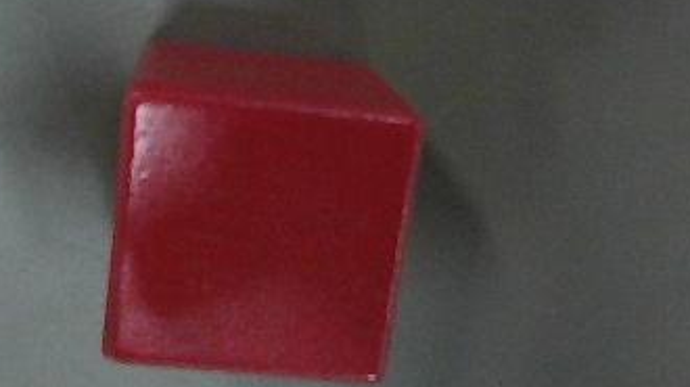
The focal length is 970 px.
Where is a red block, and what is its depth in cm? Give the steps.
Location: (264, 166)
Opposite edges: (117, 198), (403, 230)
Size in the image = √((403 − 117)² + (230 − 198)²) = 288 px
True size ≈ 4.7 cm
Depth = focal length × true size / size in the image = 970 × 4.7 / 288 = 15.8 cm
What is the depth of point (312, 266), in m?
0.16
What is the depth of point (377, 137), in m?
0.16
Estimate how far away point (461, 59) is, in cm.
20.6
